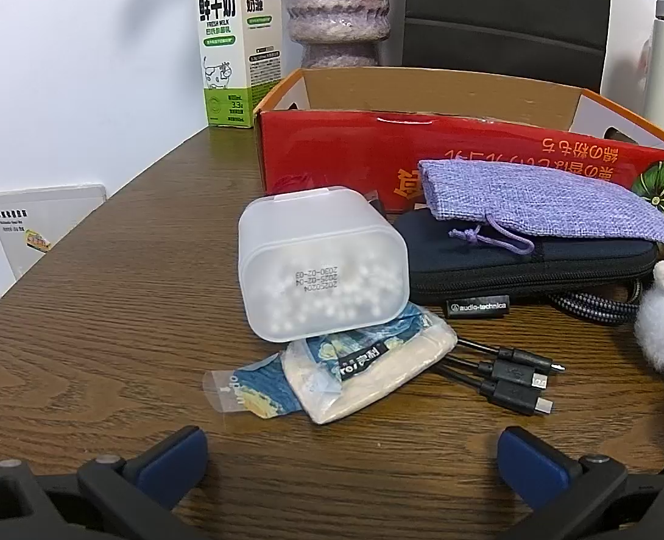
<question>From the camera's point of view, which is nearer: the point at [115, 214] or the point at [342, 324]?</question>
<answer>The point at [342, 324].</answer>
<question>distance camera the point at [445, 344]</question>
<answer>Approximately 6.7 inches.</answer>
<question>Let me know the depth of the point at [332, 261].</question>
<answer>Approximately 6.6 inches.</answer>
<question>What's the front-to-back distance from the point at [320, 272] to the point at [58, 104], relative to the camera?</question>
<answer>Approximately 21.9 inches.</answer>
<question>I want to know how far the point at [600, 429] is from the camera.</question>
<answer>Approximately 5.8 inches.</answer>
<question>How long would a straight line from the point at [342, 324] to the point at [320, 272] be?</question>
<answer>Approximately 0.9 inches.</answer>
